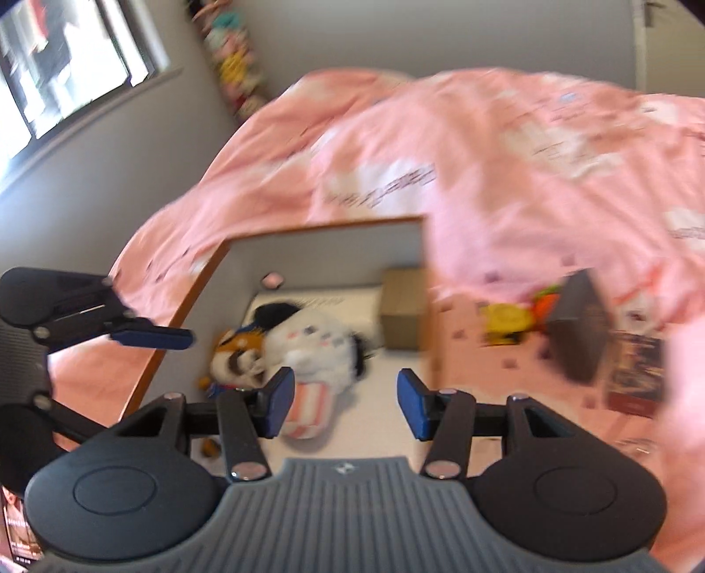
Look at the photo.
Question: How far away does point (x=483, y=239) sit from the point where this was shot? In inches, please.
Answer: 14.0 in.

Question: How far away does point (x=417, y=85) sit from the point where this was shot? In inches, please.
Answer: 33.3 in.

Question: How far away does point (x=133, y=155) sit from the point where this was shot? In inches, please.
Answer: 48.5 in.

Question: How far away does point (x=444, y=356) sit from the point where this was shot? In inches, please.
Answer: 11.8 in.

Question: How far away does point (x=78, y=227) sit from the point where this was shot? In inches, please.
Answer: 40.0 in.

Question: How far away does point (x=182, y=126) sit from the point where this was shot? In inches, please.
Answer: 58.2 in.

